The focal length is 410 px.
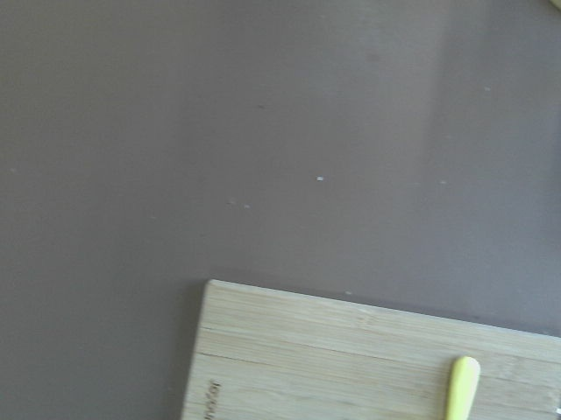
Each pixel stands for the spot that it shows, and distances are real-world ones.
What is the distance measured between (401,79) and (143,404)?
0.387m

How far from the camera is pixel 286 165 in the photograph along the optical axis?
37.8cm

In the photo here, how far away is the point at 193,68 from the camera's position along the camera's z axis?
1.248 feet

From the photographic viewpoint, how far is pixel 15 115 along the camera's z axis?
381mm

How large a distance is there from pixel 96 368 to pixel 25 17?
1.110 ft

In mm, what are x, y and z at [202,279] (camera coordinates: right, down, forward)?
(-74, 66, 377)

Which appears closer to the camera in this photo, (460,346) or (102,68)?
(460,346)

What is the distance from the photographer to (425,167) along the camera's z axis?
37.7cm

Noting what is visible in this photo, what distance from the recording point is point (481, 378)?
1.173 feet

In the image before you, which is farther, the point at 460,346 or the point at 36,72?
the point at 36,72

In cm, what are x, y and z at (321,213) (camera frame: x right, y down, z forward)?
(3.7, 0.4, 37.7)

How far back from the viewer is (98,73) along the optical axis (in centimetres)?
38.1

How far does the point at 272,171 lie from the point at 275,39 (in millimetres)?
124

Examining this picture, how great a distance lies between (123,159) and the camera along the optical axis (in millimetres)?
380

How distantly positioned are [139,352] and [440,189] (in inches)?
12.49

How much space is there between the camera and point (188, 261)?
0.377 metres

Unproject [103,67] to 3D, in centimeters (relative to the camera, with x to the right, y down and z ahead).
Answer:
(-16.7, -13.3, 38.1)

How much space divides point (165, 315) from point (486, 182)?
32.3 cm

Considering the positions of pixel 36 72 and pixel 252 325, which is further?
pixel 36 72

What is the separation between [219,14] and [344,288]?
0.927 feet

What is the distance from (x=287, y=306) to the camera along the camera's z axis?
14.14 inches
